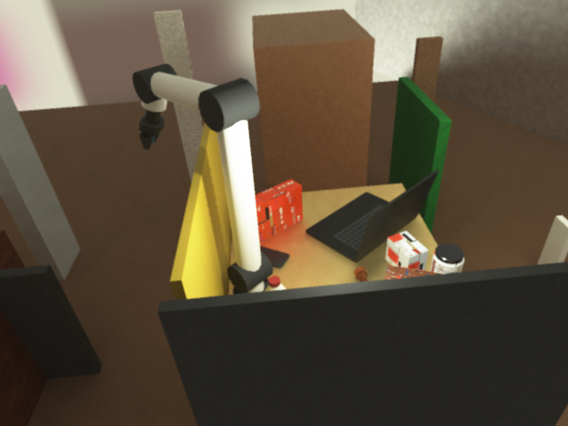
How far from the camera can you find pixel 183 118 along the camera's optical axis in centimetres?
267.7

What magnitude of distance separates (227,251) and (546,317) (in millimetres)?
965

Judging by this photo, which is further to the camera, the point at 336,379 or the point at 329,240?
the point at 329,240

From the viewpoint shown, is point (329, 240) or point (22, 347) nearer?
point (329, 240)

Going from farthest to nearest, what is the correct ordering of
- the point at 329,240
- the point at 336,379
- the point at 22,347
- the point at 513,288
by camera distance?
the point at 22,347 → the point at 329,240 → the point at 336,379 → the point at 513,288

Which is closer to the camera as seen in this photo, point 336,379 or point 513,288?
point 513,288

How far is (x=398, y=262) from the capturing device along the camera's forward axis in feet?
4.16

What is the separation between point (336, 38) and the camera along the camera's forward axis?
205.2cm

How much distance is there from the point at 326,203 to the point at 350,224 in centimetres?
17.6

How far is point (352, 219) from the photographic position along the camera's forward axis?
59.00 inches

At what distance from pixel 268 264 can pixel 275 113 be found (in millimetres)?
1226

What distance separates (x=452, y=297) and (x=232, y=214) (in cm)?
57.7

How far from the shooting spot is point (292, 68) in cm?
207.1

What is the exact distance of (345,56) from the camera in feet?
6.74

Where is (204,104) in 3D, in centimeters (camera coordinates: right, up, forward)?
(-16.4, 22.6, 87.0)

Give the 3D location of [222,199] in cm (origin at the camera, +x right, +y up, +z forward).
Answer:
(-20.4, 4.5, 138.8)

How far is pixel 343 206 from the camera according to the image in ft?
5.16

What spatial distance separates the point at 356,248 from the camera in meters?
1.37

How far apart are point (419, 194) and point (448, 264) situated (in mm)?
298

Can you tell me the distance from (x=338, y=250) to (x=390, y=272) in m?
0.25

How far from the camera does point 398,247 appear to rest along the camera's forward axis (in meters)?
1.24

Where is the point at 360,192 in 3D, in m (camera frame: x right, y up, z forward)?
(0.307, 0.083, 1.664)

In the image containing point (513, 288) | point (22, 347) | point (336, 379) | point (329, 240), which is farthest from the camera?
point (22, 347)
